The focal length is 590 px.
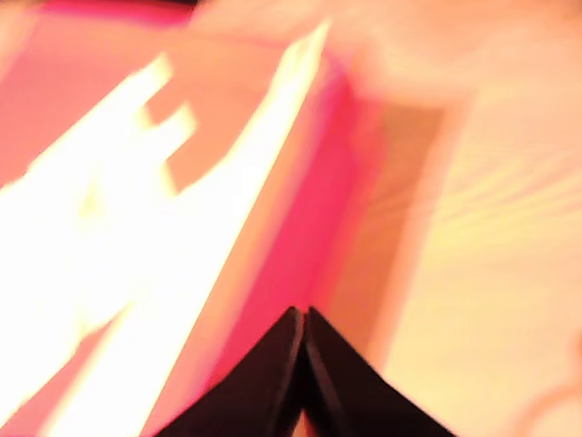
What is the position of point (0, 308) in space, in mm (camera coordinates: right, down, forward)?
(-136, 42, 281)

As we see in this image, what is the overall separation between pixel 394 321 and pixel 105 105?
7.81 inches

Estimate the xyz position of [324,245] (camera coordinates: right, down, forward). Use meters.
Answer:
(0.018, 0.014, 0.312)

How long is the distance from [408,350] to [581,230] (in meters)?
0.113

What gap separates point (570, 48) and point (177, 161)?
0.854ft

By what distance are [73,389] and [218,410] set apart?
185 millimetres

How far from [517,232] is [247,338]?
0.557ft

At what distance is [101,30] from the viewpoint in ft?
1.136

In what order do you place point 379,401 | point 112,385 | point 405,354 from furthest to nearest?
point 405,354 → point 112,385 → point 379,401

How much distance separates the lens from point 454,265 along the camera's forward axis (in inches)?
13.14

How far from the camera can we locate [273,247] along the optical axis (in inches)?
9.94

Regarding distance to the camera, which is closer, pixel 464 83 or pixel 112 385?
pixel 112 385

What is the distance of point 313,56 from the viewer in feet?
0.948

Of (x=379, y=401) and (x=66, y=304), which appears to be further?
(x=66, y=304)

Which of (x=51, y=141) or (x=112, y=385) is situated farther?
(x=51, y=141)

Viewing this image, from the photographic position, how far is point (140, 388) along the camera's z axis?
0.238 m

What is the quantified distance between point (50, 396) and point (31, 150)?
13.9 centimetres

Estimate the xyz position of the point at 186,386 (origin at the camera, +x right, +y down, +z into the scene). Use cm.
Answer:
(-4.1, 6.5, 23.3)

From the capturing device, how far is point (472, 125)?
0.371 m

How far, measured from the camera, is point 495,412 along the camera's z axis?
294 millimetres

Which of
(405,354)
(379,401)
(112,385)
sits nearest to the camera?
(379,401)

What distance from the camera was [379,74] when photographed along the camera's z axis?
41.4 centimetres

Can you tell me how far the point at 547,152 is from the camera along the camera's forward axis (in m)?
0.346
